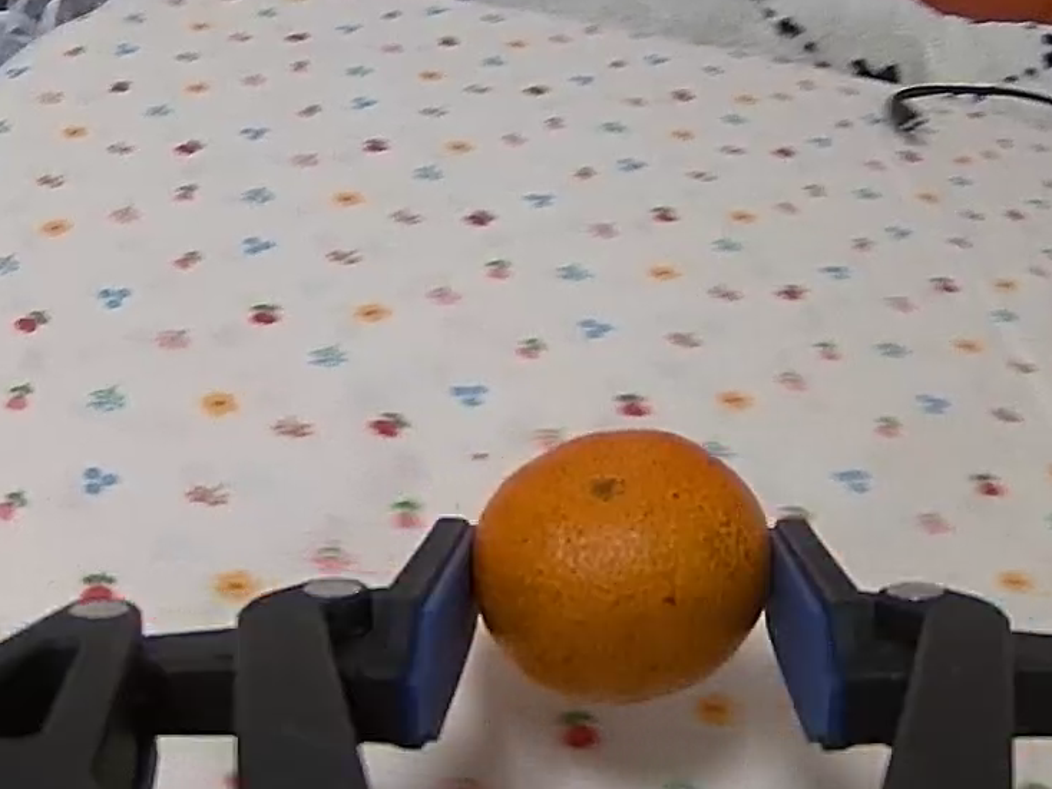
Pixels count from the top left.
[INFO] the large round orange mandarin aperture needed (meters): 0.04
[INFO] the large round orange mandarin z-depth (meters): 0.13
